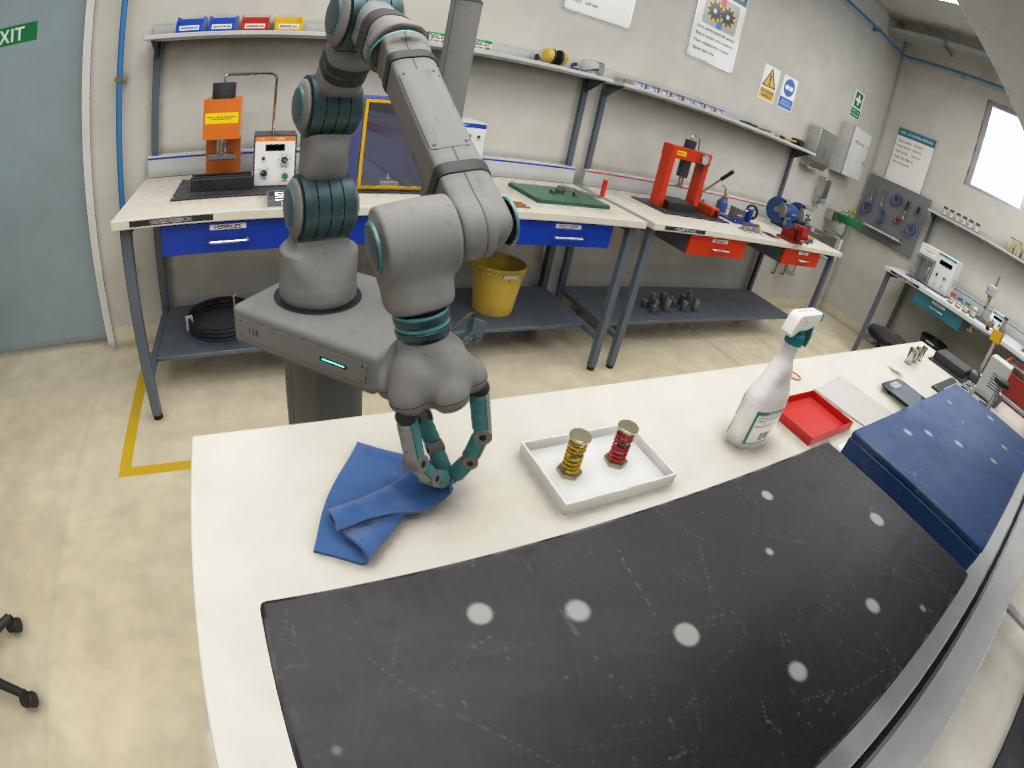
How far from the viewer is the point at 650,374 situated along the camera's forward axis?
9.340 ft

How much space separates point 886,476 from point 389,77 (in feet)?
2.184

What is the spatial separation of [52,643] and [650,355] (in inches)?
123.60

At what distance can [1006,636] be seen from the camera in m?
0.523

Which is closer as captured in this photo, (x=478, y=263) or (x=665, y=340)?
(x=478, y=263)

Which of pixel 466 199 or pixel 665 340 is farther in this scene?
pixel 665 340

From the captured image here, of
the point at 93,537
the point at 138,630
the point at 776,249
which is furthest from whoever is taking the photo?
the point at 776,249

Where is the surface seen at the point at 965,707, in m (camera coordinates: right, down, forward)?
(0.630, 0.450, 0.423)

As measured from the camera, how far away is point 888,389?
1.212 meters

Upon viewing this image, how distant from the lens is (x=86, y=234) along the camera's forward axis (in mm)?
1830

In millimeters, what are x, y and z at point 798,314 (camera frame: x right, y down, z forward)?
(457, -111, 740)

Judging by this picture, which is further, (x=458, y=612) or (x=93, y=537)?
(x=93, y=537)

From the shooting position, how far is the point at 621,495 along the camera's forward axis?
70.2cm

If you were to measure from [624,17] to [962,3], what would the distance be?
9.350ft

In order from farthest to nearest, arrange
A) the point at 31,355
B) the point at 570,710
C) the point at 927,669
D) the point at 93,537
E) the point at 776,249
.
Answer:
1. the point at 776,249
2. the point at 31,355
3. the point at 93,537
4. the point at 927,669
5. the point at 570,710

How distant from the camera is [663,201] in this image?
266.5 cm

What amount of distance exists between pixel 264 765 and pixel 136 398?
210.1 cm

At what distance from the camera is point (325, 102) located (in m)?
0.703

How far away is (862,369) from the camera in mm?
1336

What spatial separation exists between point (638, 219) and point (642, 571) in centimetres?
230.0

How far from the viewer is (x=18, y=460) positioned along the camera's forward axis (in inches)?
54.28

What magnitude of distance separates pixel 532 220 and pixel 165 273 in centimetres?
172.1

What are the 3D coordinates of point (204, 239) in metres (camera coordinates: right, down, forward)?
(-1.042, -0.490, 1.505)
